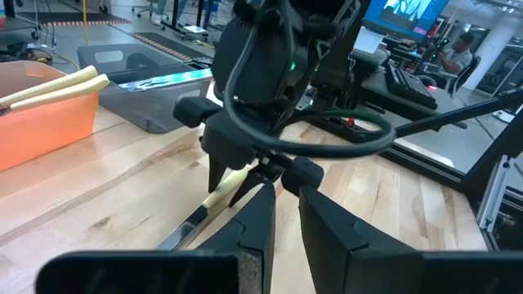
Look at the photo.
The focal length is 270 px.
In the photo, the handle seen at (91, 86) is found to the left of the gripper.
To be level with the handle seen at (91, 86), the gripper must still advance 252 mm.
